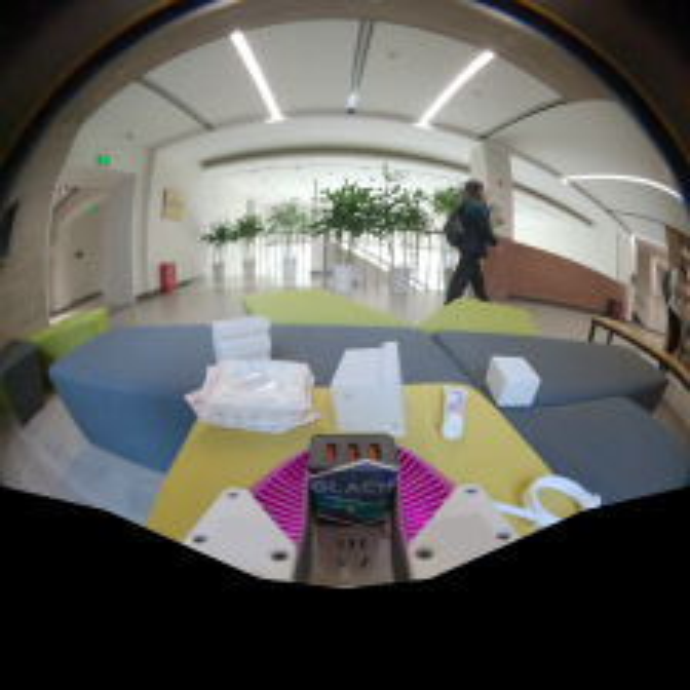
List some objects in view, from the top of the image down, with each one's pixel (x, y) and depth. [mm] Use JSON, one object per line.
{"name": "green potted plant", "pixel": [445, 201], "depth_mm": 3610}
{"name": "green potted plant", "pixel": [398, 211], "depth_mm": 3566}
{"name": "green potted plant", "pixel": [346, 214], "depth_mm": 3555}
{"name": "green potted plant", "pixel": [288, 223], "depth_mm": 5567}
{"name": "green potted plant", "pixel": [251, 226], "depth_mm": 5525}
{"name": "green potted plant", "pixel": [217, 235], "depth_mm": 5419}
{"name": "red fire extinguisher box", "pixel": [167, 272], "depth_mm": 4170}
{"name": "green ottoman", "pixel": [297, 306], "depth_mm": 1125}
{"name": "green ottoman", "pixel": [469, 315], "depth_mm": 1108}
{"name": "white box", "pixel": [509, 380], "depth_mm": 414}
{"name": "white box", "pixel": [368, 395], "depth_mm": 275}
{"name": "white wet wipes pack", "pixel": [244, 395], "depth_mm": 292}

